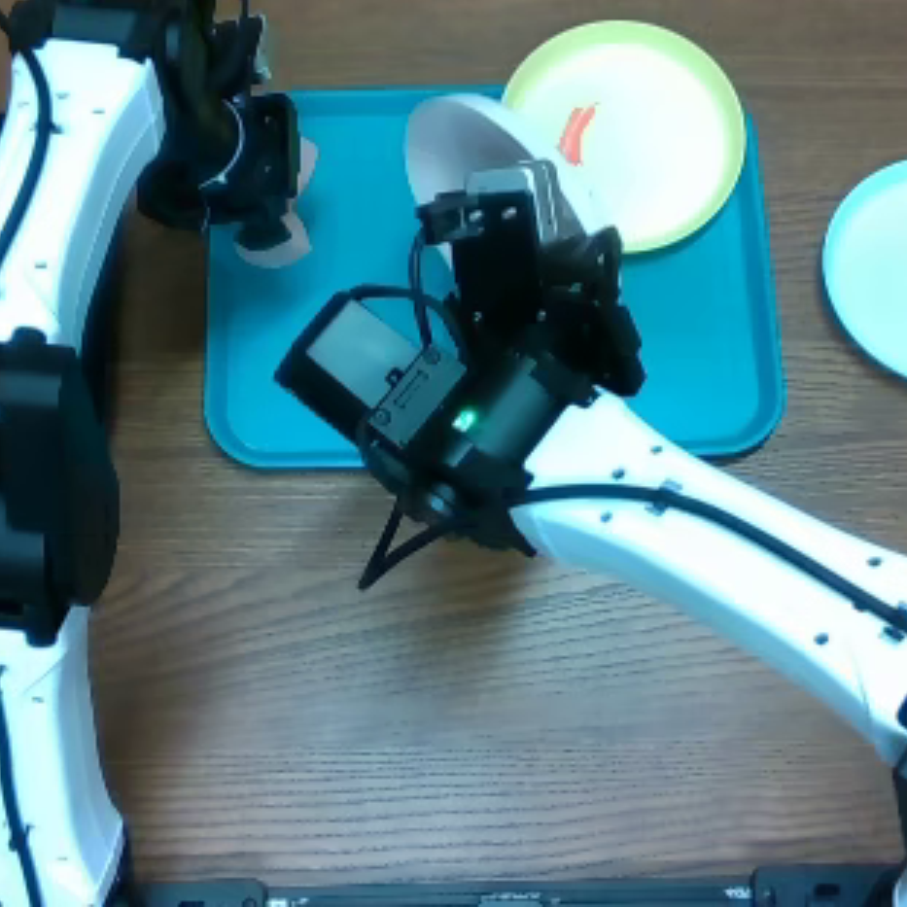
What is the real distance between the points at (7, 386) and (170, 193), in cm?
33.8
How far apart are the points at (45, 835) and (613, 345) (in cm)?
36.1
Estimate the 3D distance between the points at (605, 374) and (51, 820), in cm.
34.4
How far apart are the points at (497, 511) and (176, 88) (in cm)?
28.0
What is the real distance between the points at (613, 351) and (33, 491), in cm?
29.4
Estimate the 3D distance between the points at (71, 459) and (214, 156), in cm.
29.6
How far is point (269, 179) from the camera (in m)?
0.80
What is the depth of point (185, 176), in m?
0.77
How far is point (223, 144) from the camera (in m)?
0.76
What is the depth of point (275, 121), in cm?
80.5
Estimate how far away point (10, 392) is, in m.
0.50
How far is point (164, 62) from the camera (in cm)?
64.0
